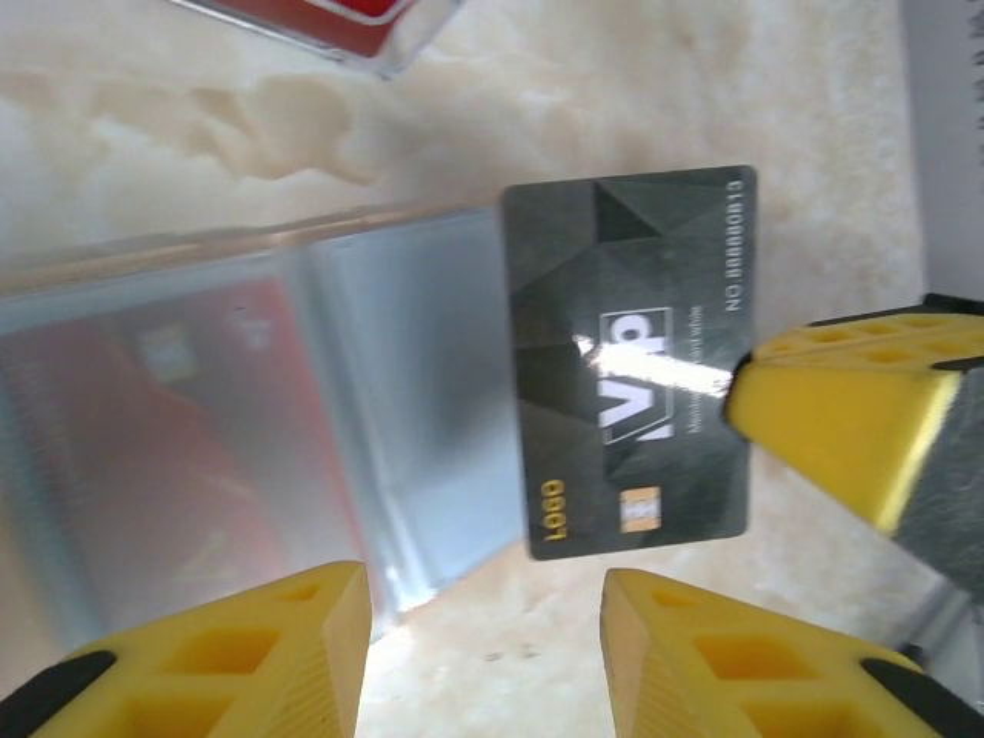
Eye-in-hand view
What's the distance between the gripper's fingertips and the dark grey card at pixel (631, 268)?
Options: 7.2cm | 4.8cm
7.2cm
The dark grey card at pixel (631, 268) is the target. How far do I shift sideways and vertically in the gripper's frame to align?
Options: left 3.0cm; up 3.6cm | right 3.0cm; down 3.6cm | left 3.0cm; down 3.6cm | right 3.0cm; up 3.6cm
right 3.0cm; up 3.6cm
